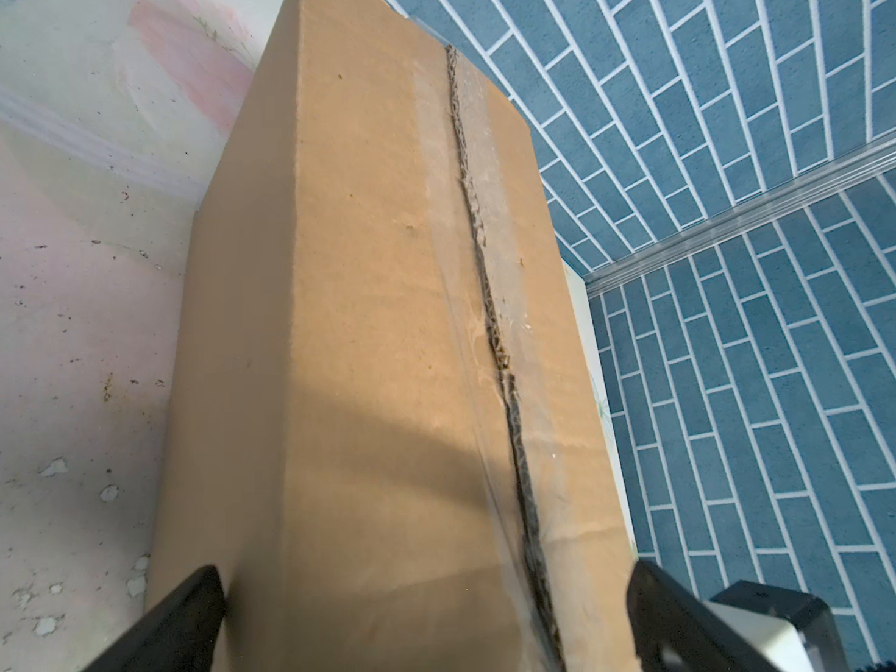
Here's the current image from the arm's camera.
As the gripper's camera sees it, which way, up or down, to aim at the box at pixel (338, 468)? up
What is the projected distance from the fingertips to the box along the approach direction? Use mm. Leave out the unit. 8
Which way to the box from the tool tip, left or right? left
